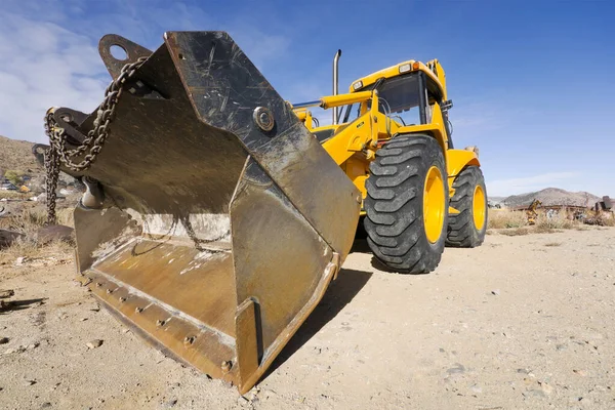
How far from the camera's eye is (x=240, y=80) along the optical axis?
1.51 m

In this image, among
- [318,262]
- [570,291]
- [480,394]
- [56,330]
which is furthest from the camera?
[570,291]

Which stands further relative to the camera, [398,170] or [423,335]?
[398,170]

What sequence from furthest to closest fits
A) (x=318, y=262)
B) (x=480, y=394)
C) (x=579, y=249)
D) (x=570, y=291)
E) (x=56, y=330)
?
(x=579, y=249), (x=570, y=291), (x=56, y=330), (x=318, y=262), (x=480, y=394)

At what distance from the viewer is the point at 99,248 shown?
11.4ft

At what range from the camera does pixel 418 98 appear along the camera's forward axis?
439 cm

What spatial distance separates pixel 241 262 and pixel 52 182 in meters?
2.03

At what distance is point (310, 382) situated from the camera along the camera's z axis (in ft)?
5.09

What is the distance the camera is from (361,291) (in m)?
2.74

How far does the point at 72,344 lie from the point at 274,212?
1.60 meters

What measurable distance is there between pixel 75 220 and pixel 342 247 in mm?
2913

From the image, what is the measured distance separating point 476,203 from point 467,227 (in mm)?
1394

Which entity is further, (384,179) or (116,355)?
(384,179)

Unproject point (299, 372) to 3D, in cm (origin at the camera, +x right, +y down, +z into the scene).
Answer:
(-4, 85, 164)

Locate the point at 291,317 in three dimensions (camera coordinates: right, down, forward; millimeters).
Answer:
(-82, 581, 1677)

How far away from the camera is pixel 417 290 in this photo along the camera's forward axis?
2.71 m

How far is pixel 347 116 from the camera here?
4.93 m

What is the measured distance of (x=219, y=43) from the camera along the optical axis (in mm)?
1427

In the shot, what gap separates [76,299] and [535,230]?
907cm

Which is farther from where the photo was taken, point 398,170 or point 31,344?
point 398,170

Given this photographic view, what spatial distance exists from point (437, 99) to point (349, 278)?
348 centimetres

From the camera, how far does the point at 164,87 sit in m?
1.58

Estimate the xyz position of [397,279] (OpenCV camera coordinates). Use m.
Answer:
(0.83, 0.69, 3.00)
